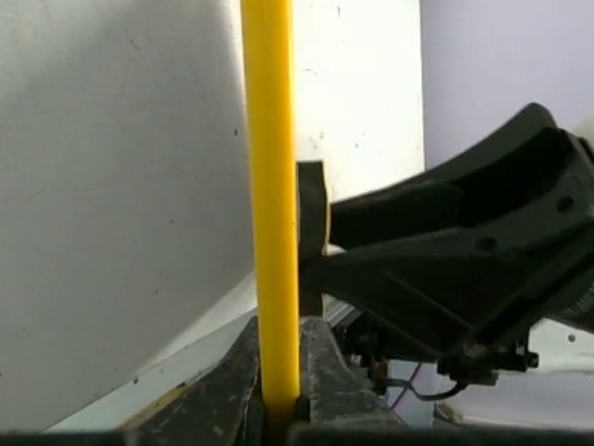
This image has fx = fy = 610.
Which of point (x=74, y=103) and point (x=354, y=349) is at the front, depth-wise? -> Point (x=74, y=103)
How far does the camera sit from point (x=2, y=294)? -> About 23 centimetres
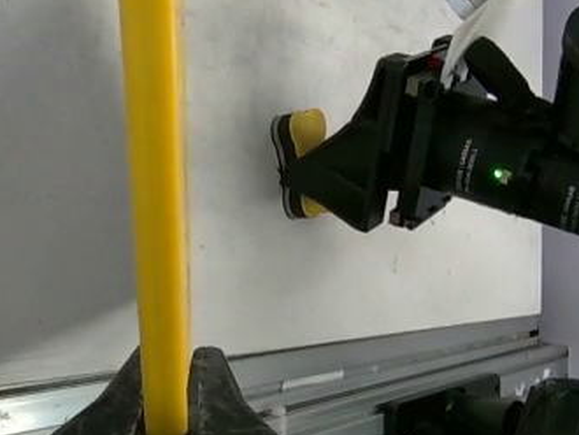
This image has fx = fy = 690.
Which of point (x=281, y=155) and point (x=507, y=14) is at the front, depth-wise? -> Point (x=507, y=14)
How far does the camera sit from point (x=441, y=23)? -> About 66 centimetres
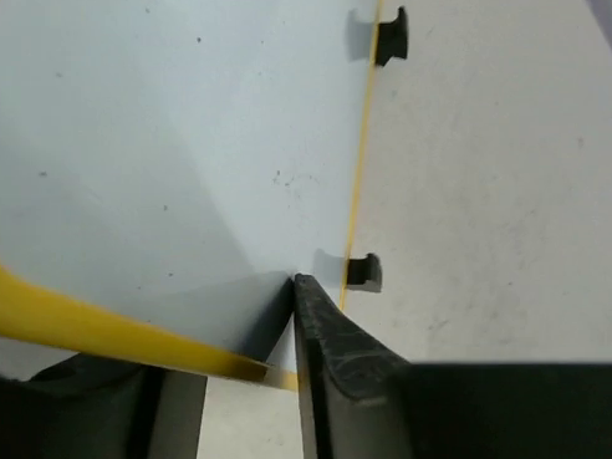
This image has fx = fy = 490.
Which of point (x=397, y=125) and point (x=508, y=274) is at the front, depth-wise? -> Point (x=397, y=125)
How far does the camera sit from point (x=402, y=207)? -> About 30 centimetres
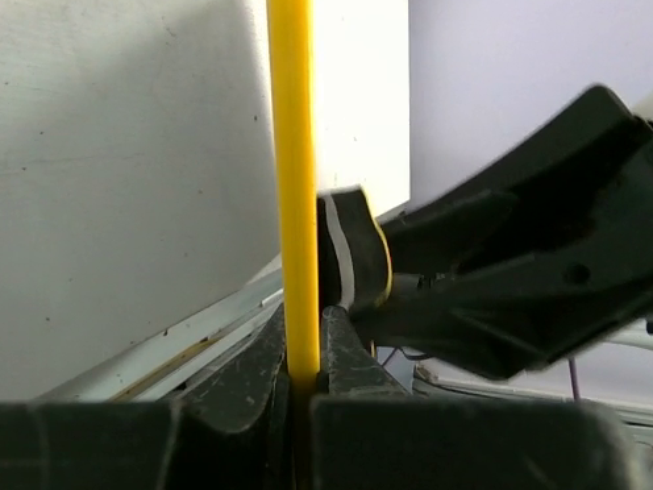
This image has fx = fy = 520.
Which of point (x=202, y=297) and point (x=5, y=277) is at the front, depth-wise? -> Point (x=5, y=277)
How far does the camera sit from point (x=29, y=91)? -> About 20 centimetres
